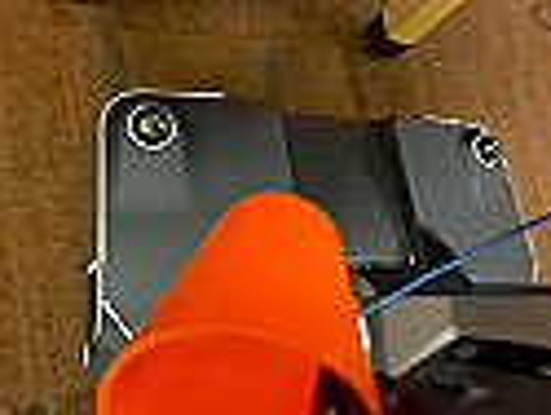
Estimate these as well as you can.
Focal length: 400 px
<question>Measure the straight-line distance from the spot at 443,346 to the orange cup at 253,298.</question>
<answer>It's about 29.8 centimeters.</answer>
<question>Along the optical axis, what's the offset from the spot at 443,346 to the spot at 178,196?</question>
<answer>12.3 centimeters more distance.</answer>
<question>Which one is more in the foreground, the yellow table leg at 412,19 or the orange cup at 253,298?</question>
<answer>The orange cup is in front.</answer>
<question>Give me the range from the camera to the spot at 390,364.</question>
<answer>Maybe 44.6 centimeters.</answer>
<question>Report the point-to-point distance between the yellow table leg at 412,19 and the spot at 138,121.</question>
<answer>I'd say 69.7 centimeters.</answer>
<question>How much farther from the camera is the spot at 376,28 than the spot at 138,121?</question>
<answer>About 49.7 centimeters.</answer>
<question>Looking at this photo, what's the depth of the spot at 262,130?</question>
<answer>I'd say 52.9 centimeters.</answer>
